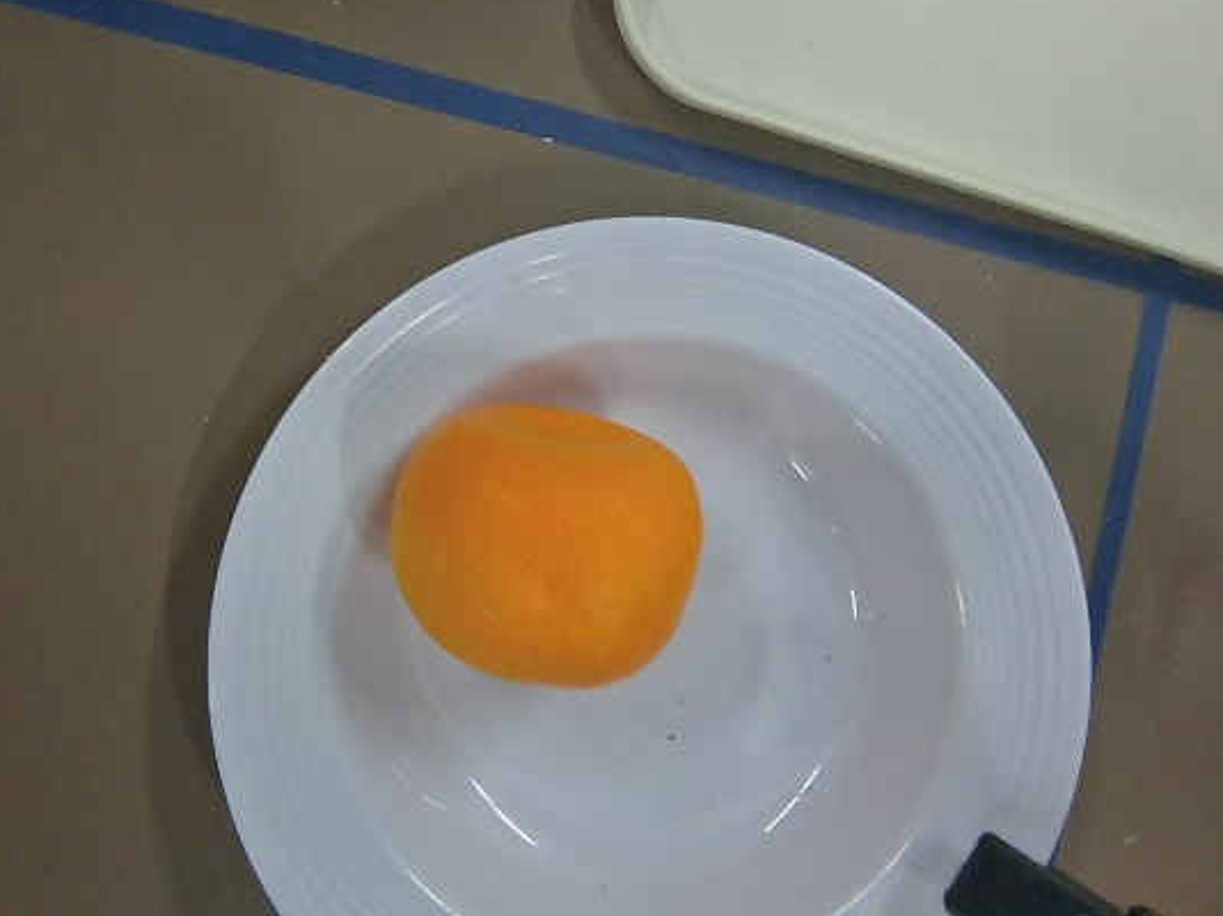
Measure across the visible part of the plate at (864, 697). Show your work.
Actual size ≈ 24.6 cm
Edge pixels: (221, 569), (1077, 569)
Apparent size = 1077 - 221 = 856 px
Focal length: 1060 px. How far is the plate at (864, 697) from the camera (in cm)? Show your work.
Depth = focal length * actual size / apparent size = 1060 * 24.6 / 856 = 30.5 cm
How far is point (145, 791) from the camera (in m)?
0.288
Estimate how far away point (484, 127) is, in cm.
29.7
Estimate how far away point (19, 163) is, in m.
0.273
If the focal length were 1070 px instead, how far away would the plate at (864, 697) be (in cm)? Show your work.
Depth = focal length * actual size / apparent size = 1070 * 24.6 / 856 = 30.8 cm
